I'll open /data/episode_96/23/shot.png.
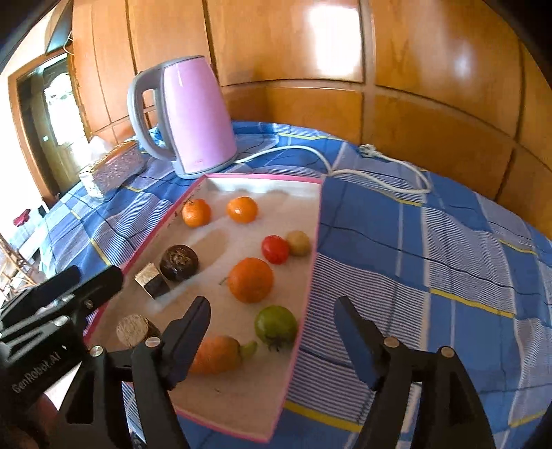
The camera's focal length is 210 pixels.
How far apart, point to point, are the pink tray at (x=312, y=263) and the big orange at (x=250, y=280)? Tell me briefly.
It's about 56 mm.

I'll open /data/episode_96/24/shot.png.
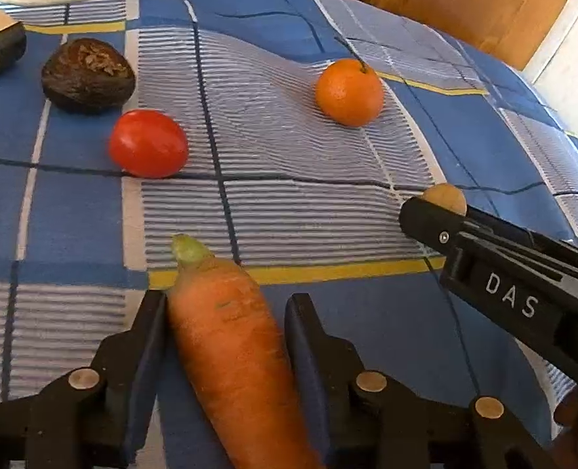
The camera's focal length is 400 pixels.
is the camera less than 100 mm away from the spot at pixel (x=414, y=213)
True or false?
False

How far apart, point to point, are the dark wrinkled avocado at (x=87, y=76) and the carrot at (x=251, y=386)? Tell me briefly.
139 mm or so.

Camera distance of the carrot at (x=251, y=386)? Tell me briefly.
99 mm or so.

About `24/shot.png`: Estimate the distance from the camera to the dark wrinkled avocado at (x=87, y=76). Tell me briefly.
146 mm from the camera.

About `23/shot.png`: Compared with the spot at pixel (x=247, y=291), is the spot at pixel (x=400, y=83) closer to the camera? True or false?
False

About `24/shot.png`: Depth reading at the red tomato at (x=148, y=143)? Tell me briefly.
I'd say 140 mm.

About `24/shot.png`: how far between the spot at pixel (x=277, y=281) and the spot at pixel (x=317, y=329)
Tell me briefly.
Approximately 48 mm.

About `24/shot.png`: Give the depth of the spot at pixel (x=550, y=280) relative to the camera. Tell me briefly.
The camera is 93 mm from the spot at pixel (x=550, y=280).

